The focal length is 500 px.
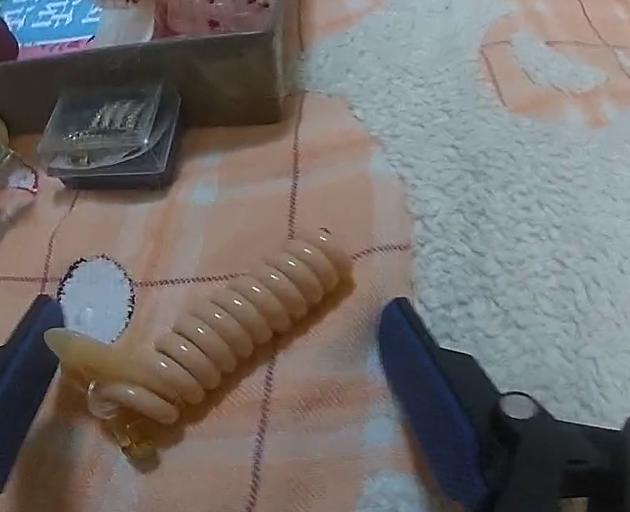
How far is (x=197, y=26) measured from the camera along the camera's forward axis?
166 mm

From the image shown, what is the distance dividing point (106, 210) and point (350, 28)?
0.125 meters

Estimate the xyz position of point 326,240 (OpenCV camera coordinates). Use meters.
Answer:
(0.003, -0.004, 0.127)

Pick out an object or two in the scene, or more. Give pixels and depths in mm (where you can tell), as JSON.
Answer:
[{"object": "small clear box", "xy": [114, 131]}, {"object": "beige spiral hair clip", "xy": [227, 333], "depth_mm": 110}]

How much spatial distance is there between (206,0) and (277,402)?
0.481 ft

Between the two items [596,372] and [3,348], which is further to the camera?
[596,372]

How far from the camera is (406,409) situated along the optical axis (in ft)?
0.333

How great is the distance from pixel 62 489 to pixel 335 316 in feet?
0.260

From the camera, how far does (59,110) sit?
5.74 inches

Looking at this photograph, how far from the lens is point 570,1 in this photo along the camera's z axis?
0.202 m

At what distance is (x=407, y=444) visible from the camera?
105mm

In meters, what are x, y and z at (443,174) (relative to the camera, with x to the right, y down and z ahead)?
(0.040, -0.024, 0.146)

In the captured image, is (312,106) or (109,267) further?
(312,106)

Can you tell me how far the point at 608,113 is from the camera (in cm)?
15.8

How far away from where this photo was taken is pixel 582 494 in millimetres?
72

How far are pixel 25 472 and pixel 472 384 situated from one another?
0.102 meters

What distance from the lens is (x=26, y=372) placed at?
86mm

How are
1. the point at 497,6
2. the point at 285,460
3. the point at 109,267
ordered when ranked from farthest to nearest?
the point at 497,6
the point at 109,267
the point at 285,460
